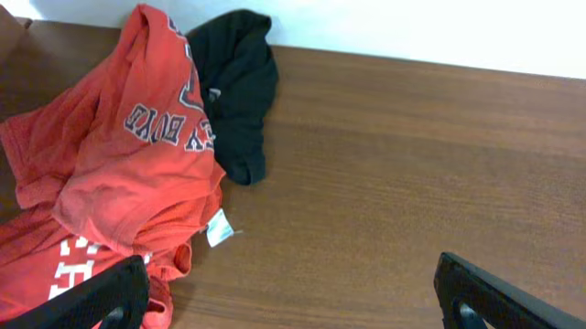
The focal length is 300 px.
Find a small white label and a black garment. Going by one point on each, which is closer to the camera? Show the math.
Small white label: pixel (221, 231), depth ~ 37.1 cm
Black garment: pixel (231, 50), depth ~ 43.1 cm
Depths: 37.1 < 43.1
Closer to the camera: small white label
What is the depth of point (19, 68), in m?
0.478
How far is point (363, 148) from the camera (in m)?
0.421
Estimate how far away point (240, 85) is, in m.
0.415
